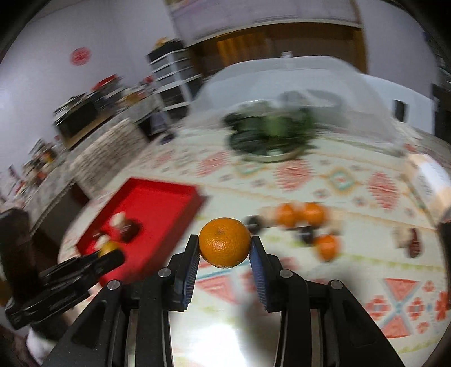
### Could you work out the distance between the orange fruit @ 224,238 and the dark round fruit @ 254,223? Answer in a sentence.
The dark round fruit @ 254,223 lies at a distance from the orange fruit @ 224,238 of about 12.5 centimetres.

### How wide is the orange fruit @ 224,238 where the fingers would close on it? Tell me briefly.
The estimated width of the orange fruit @ 224,238 is 3.5 centimetres.

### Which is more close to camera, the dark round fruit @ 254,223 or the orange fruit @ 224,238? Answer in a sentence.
Between the dark round fruit @ 254,223 and the orange fruit @ 224,238, the one closer to the camera is the orange fruit.

